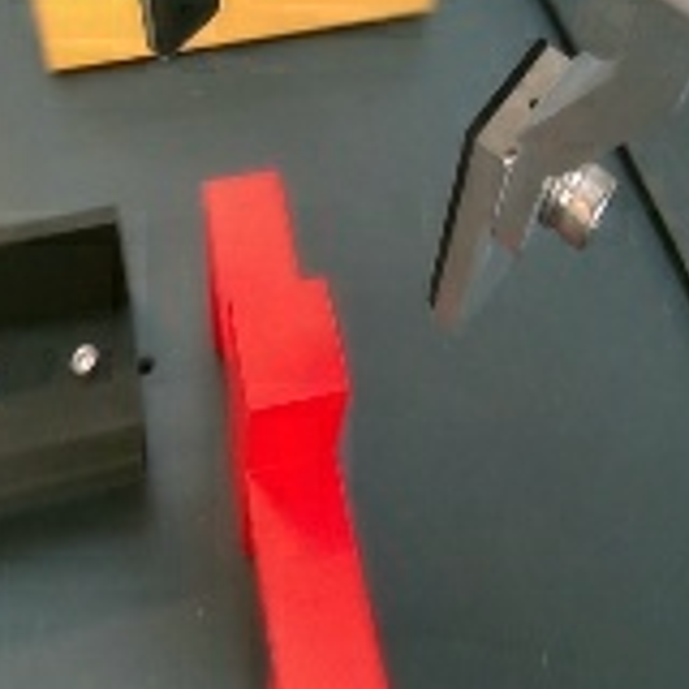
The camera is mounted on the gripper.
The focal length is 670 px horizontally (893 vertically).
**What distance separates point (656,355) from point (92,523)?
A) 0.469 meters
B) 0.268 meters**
B

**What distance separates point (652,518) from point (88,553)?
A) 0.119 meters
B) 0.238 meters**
B

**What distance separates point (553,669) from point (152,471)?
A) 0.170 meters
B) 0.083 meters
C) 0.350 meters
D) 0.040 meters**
A

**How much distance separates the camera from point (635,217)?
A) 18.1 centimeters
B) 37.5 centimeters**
B

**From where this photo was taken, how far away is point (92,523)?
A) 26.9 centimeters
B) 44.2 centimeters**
A

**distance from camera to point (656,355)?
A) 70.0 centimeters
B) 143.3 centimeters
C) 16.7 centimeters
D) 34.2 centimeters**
D

